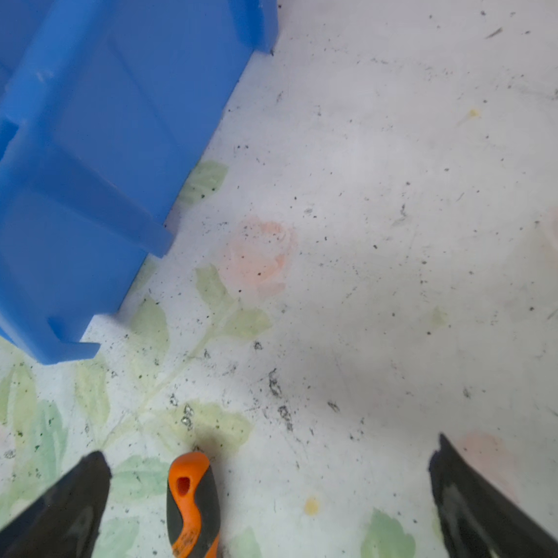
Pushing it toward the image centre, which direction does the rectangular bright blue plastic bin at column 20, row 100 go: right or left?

right

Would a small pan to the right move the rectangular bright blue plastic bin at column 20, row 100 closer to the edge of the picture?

yes

